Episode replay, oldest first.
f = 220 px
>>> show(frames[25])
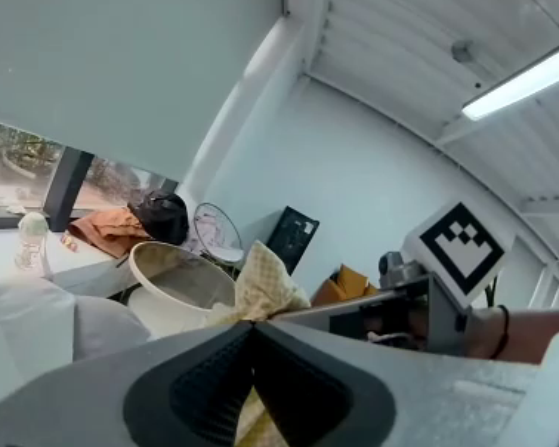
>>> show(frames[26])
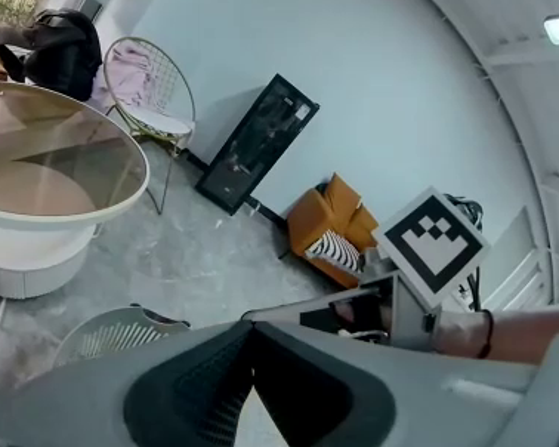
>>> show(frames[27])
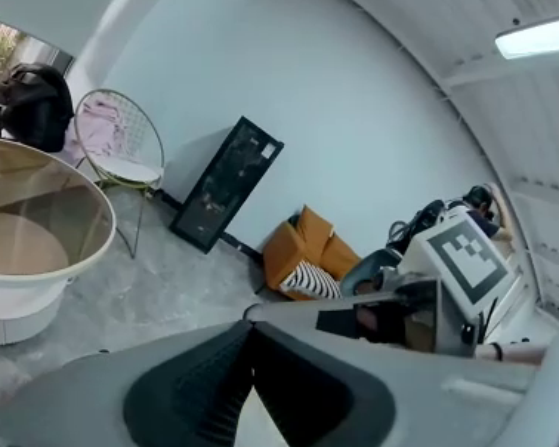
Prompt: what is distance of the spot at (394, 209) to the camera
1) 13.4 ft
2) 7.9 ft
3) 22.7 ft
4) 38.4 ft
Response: 2

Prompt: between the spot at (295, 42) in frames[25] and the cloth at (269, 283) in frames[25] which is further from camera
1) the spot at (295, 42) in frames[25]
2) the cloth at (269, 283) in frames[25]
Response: 1

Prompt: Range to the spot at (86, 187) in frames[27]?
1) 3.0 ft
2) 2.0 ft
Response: 2

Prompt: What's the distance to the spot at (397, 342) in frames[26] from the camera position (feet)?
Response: 0.4 ft.

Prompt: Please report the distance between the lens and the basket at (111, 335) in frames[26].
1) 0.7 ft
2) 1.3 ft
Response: 2

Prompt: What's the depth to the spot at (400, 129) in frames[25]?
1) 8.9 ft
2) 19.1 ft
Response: 1

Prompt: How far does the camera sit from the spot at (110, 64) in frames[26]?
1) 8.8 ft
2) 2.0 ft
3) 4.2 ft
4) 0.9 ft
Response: 2

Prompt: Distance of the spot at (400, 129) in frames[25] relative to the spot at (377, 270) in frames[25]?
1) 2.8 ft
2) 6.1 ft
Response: 2

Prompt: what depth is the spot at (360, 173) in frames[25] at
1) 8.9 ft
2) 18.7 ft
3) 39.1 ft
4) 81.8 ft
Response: 1

